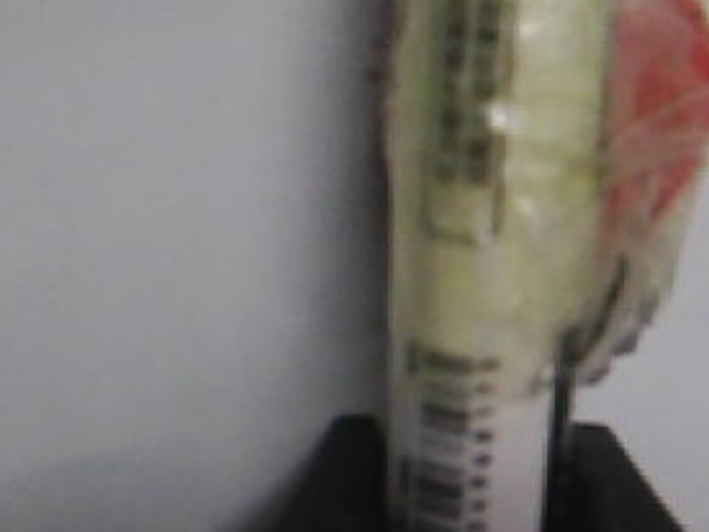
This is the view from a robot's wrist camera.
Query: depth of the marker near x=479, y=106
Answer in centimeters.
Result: 8.1 cm.
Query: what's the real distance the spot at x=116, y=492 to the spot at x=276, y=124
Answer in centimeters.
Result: 3.4 cm.
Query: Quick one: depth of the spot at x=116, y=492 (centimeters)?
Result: 11.1 cm.
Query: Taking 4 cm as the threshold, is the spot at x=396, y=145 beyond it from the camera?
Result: Yes.
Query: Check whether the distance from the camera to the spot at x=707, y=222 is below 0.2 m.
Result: Yes.
